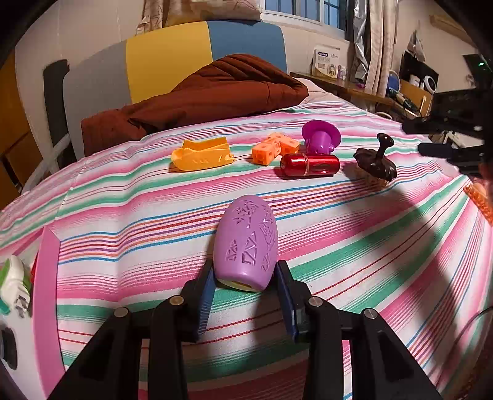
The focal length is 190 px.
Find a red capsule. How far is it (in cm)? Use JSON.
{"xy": [309, 164], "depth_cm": 19.1}
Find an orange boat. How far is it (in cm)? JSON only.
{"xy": [201, 155], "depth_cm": 19.6}
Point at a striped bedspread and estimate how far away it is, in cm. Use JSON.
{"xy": [123, 221], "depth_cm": 16.3}
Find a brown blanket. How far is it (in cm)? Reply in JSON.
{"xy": [209, 95], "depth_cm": 29.4}
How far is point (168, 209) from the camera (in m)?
0.167
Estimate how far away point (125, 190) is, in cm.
19.6
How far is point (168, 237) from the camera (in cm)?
14.6
